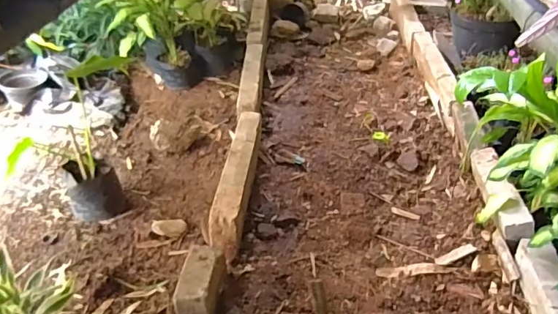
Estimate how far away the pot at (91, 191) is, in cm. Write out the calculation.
Edge pixels: (74, 161), (96, 223)
True size ≈ 20.2 cm
Apparent size = √((96 − 74)² + (223 − 161)²) = 66 px
Focal length ≈ 470 px
Distance from the camera = focal length × true size ÷ apparent size = 470 × 20.2 ÷ 66 = 143.8 cm
